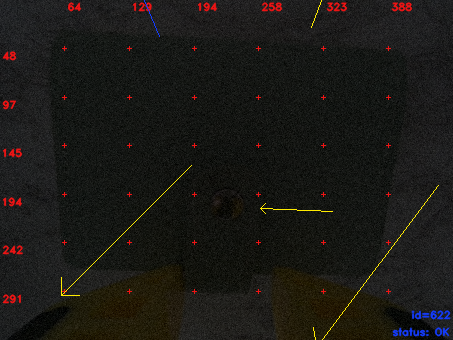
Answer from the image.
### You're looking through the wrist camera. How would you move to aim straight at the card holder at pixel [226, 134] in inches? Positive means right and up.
[0.0, 1.9]

